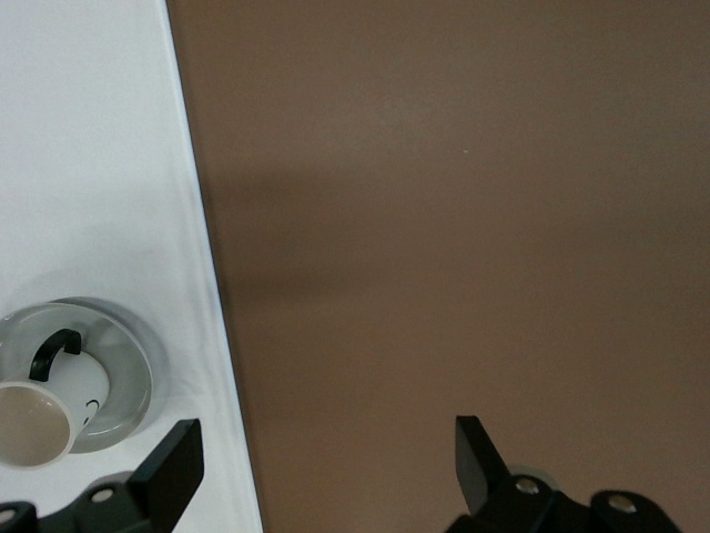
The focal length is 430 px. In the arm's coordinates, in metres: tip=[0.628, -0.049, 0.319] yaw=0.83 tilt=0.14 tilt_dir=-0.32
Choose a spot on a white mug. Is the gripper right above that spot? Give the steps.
White mug: pixel (34, 426)
Going straight down, the gripper lands at: (327, 251)
Offset right in the picture: about -0.300 m
Offset up in the picture: about -0.158 m
Picture right, in the arm's axes = (cos(yaw), sin(yaw)) = (cos(0.83), sin(0.83)) = (0.675, 0.738)
Picture up, in the arm's axes = (-sin(yaw), cos(yaw)) = (-0.738, 0.675)
Move = offset right * picture right + offset up * picture up = -0.300 * (0.675, 0.738) + (-0.158) * (-0.738, 0.675) = (-0.086, -0.328) m
Goal = tip + move = (0.628, -0.049) + (-0.086, -0.328) = (0.542, -0.377) m
Length of the move = sqrt((-0.086)^2 + (-0.328)^2) = 0.339 m
Lined up (within 0.02 m)? 0.339 >= 0.02, so no
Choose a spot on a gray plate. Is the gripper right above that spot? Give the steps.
Gray plate: pixel (125, 384)
Going straight down, the gripper lands at: (327, 251)
Offset right in the picture: about -0.237 m
Offset up in the picture: about -0.149 m
Picture right, in the arm's axes = (cos(yaw), sin(yaw)) = (cos(0.83), sin(0.83)) = (0.675, 0.738)
Picture up, in the arm's axes = (-sin(yaw), cos(yaw)) = (-0.738, 0.675)
Move = offset right * picture right + offset up * picture up = -0.237 * (0.675, 0.738) + (-0.149) * (-0.738, 0.675) = (-0.050, -0.275) m
Goal = tip + move = (0.628, -0.049) + (-0.050, -0.275) = (0.578, -0.324) m
Length of the move = sqrt((-0.050)^2 + (-0.275)^2) = 0.280 m
Lined up (within 0.02 m)? 0.280 >= 0.02, so no
